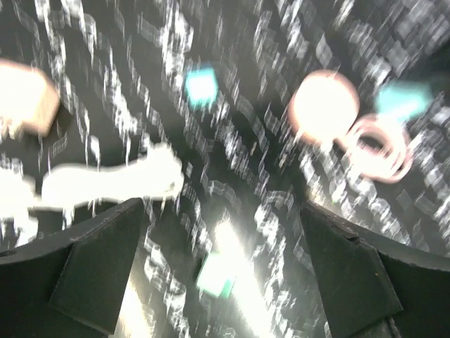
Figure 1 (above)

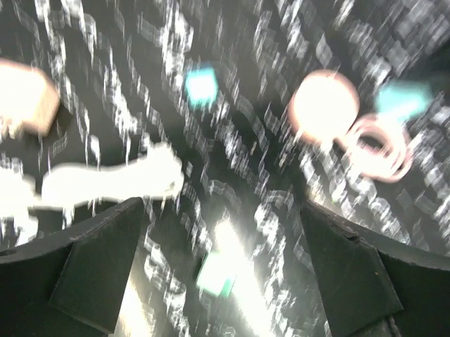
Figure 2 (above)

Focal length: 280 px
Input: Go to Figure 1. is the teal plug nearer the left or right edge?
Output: Right
